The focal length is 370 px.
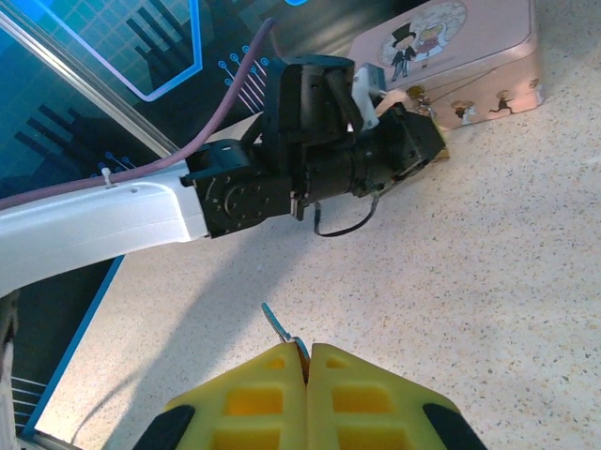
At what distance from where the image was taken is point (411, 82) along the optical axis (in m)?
0.425

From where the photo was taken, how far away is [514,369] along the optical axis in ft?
0.941

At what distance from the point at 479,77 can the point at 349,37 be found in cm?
34.8

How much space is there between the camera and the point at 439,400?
65 millimetres

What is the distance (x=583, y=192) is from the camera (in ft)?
1.082

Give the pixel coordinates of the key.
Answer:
(279,328)

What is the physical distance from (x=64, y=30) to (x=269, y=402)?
1.013m

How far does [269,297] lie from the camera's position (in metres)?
0.492

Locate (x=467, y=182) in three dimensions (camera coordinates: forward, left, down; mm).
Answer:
(409, -185, -52)

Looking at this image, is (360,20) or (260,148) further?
(360,20)

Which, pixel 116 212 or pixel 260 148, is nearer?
pixel 116 212

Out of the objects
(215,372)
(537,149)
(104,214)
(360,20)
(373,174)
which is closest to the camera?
(104,214)

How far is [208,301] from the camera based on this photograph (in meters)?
0.565

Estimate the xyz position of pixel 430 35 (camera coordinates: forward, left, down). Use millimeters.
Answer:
(455, -161, -242)

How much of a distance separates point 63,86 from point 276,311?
793 millimetres

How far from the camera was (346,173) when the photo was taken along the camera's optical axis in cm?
33.5

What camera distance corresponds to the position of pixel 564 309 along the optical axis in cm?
28.9

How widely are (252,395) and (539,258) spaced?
1.087 feet
